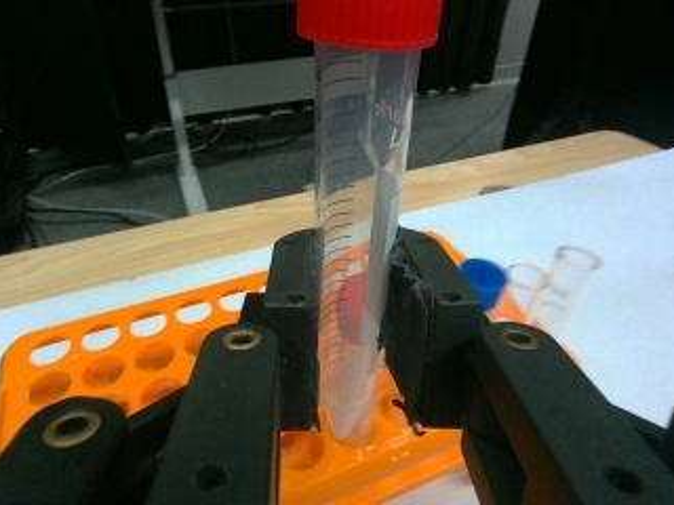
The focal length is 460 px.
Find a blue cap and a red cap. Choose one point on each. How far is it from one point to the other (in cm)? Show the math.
Blue cap: pixel (485, 278), depth ≈ 15.2 cm
Red cap: pixel (369, 22), depth ≈ 5.8 cm
Offset across the image ≈ 6.3 cm
Depth offset = 15.2 − 5.8 = 9.4 cm
Distance = √(offset across the image² + depth offset²) = √(6.3² + 9.4²) = 11.3 cm
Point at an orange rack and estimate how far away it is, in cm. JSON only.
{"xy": [127, 356], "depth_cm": 21.0}
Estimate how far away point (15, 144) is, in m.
1.651
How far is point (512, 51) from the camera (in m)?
2.481
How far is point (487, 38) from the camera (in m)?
2.296
